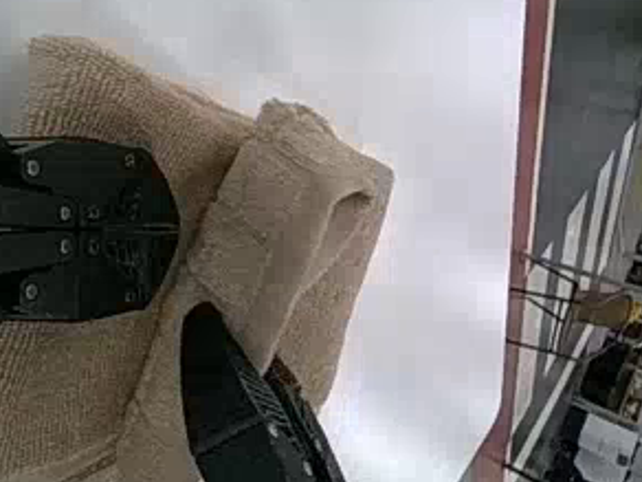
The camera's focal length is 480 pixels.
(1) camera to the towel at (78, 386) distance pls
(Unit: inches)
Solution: 7.5 in
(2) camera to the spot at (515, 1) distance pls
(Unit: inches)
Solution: 16.9 in
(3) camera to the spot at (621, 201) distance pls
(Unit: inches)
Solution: 236.1 in
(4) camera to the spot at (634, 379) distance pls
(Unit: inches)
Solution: 307.3 in
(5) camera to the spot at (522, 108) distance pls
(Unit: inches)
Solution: 112.4 in
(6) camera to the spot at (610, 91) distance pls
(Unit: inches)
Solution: 169.3 in
